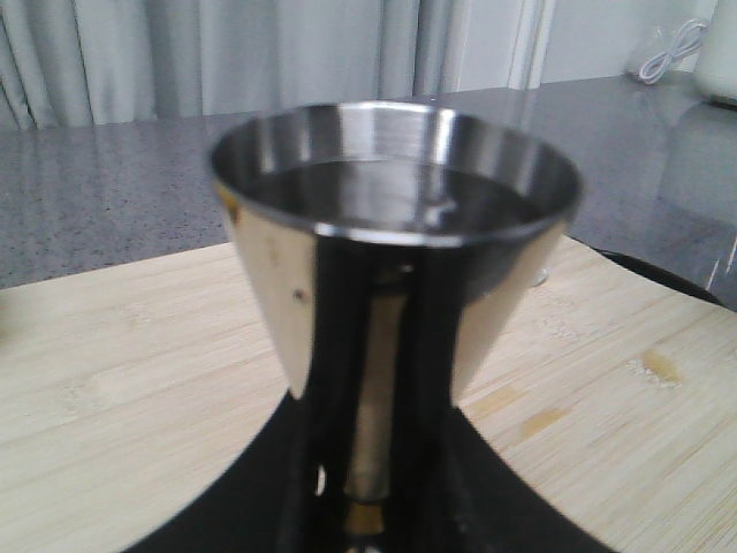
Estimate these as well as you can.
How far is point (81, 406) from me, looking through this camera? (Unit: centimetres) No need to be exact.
It's 19 cm away.
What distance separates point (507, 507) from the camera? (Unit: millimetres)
71 mm or so.
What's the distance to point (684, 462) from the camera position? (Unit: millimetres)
189 mm or so.
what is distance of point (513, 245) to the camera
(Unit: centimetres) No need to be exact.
Approximately 6 cm.
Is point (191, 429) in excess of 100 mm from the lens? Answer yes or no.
yes
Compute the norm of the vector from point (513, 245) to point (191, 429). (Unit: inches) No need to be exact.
6 in or so.
